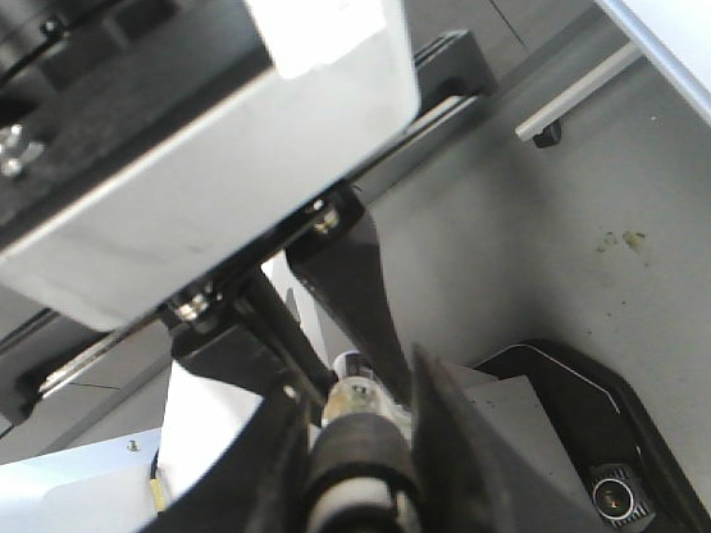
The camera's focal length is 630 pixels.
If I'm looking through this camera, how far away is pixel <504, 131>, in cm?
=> Roughly 117.6 centimetres.
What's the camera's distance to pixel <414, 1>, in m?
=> Roughly 0.906 metres.
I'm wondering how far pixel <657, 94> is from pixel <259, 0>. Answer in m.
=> Roughly 1.099 metres.
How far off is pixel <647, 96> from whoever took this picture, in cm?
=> Roughly 103.3 centimetres.
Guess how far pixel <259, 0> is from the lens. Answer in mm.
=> Roughly 78 millimetres.
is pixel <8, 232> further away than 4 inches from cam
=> No.
